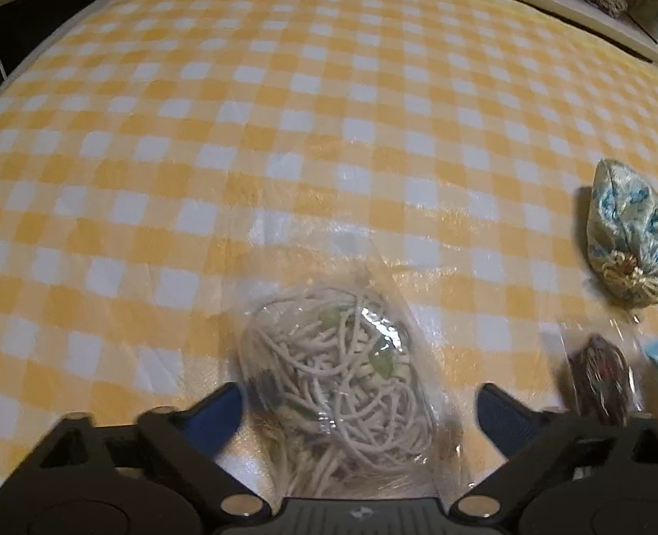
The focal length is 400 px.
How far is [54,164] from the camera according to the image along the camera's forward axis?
0.197 m

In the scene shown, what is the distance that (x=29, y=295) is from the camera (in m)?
0.162

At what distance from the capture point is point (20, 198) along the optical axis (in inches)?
7.24

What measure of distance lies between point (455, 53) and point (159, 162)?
0.853 ft

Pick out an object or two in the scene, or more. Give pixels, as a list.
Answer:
- noodle-cord bag [345,386]

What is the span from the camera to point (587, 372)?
16.8 centimetres

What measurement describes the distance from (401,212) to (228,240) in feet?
0.304

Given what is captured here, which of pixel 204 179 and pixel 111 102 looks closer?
pixel 204 179

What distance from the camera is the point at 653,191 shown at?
0.196 m

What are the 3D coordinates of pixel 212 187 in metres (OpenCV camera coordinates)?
(-0.062, -0.043, 0.205)

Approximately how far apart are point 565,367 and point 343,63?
253mm

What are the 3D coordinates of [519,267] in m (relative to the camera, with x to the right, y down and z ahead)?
(0.107, -0.001, 0.210)

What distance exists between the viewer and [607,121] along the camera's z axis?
297 mm

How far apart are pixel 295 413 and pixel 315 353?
0.021 m

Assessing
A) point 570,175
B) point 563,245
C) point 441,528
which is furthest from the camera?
point 570,175

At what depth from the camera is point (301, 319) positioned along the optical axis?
0.142m

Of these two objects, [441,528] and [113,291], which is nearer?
[441,528]

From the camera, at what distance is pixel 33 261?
0.170 m
